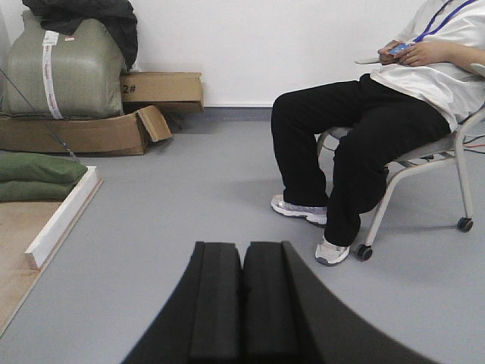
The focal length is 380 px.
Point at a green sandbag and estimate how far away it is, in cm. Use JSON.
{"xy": [17, 166], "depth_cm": 169.9}
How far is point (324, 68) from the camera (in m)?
2.452
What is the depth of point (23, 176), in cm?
171.1
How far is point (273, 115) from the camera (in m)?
1.571
